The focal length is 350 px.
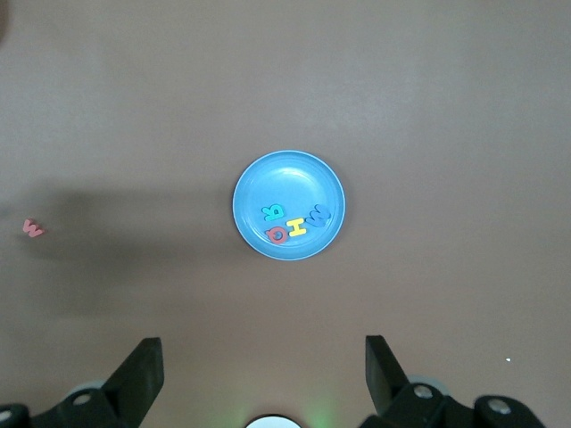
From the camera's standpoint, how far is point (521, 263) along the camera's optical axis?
0.651 meters

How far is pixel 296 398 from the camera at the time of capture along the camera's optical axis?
0.713 m

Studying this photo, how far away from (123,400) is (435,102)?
62.8cm

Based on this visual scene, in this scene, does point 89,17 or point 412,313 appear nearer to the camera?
point 89,17

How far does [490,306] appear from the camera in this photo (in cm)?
66.9

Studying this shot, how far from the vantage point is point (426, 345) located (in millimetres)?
687

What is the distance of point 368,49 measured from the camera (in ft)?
1.896

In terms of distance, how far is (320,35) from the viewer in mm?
574

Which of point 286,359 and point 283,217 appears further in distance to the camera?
point 286,359

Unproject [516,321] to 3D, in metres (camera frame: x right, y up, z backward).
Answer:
(0.452, -0.210, -0.675)

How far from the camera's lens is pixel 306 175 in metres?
0.613

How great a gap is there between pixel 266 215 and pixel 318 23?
0.337m

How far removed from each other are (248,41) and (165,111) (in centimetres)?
18.7

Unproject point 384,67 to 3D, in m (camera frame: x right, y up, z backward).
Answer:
(0.166, 0.252, -0.584)

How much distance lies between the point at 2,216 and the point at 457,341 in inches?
35.83

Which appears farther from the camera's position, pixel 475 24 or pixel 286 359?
pixel 286 359

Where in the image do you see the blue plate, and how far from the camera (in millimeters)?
[285,178], 615 millimeters

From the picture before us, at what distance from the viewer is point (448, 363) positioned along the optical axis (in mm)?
694
